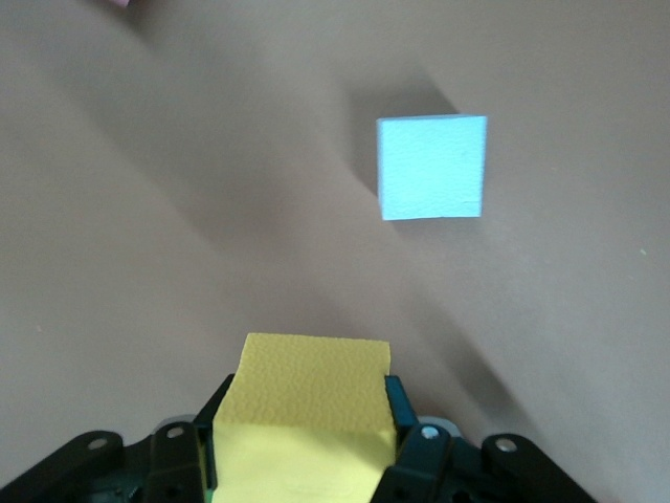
Which is it in the photo: is the light blue block at column 431, row 156 up or down from the yellow block at column 306, row 432? Format: JSON
Answer:
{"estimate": "up"}
The light blue block at column 431, row 156 doesn't move. Which way, right or left, does the yellow block at column 306, row 432 need to travel in the image to reach it? Format: JSON
Answer:
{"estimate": "right"}
Is the light blue block at column 431, row 156 narrow enough to fit between fingers that open to 10 centimetres? Format: JSON
Answer:
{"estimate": true}
camera-relative depth of the yellow block at column 306, row 432 versus the light blue block at column 431, row 156: closer or farther? Format: JSON
Answer:
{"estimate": "closer"}
